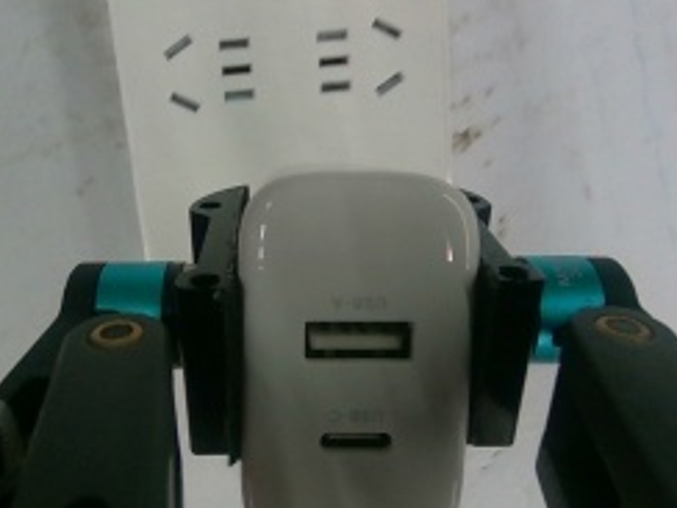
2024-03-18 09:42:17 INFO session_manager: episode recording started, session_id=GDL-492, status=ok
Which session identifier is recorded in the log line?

The recorded session identifier is GDL-492.

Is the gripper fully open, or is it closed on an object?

The gripper is closed on an object.

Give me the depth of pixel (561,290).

93 mm

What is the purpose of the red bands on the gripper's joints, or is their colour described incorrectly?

The bands are teal, not red.

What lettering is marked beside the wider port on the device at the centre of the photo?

USB-A, printed upside down

